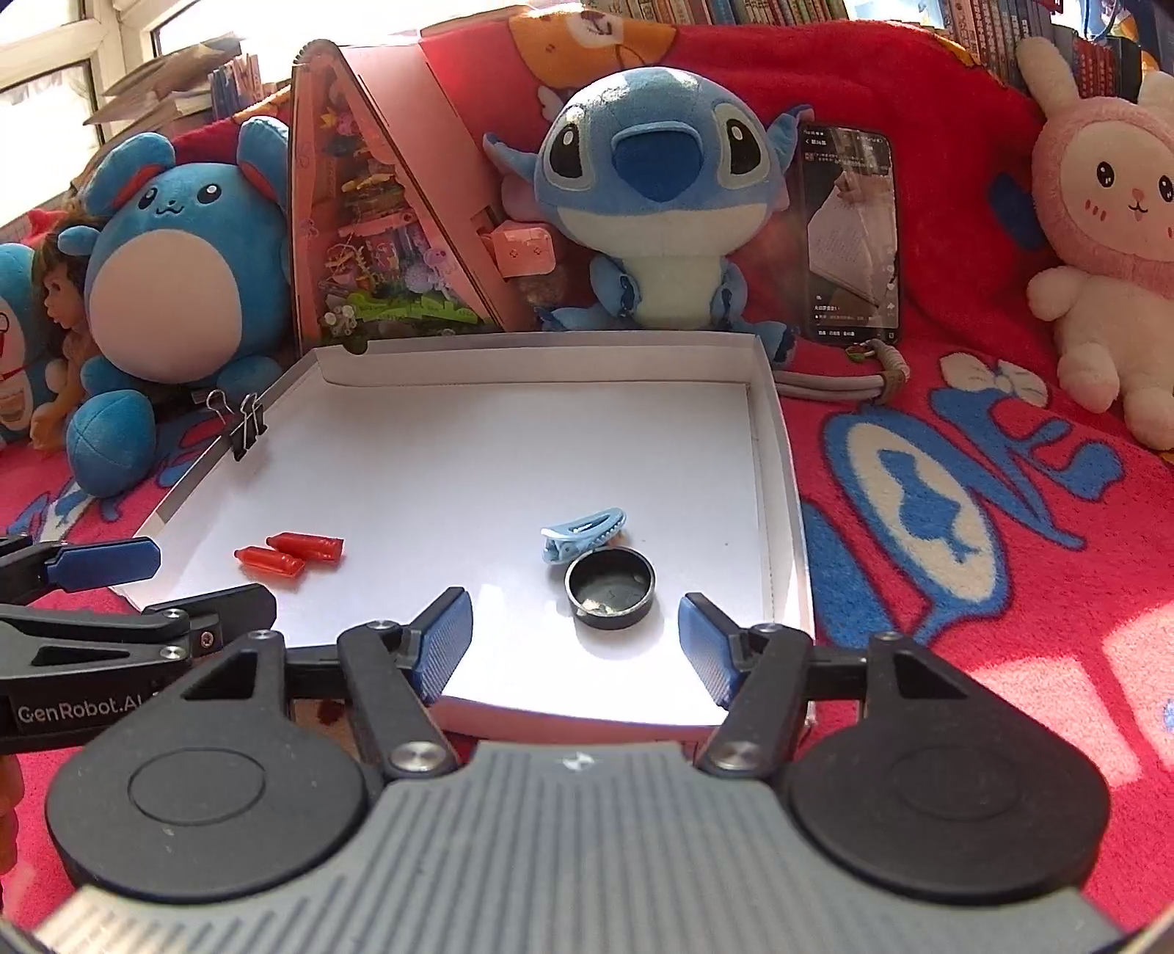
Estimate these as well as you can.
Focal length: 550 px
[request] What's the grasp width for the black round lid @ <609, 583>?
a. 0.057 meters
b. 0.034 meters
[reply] b.
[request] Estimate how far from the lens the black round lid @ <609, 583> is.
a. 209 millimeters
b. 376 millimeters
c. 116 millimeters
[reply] a.
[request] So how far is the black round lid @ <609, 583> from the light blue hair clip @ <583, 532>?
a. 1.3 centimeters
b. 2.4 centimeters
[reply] b.
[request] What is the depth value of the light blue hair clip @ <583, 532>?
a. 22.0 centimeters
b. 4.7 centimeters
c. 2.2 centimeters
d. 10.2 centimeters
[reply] a.
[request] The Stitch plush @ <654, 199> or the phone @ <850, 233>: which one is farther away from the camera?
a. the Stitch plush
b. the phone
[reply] b.
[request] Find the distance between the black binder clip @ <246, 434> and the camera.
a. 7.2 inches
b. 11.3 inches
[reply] b.
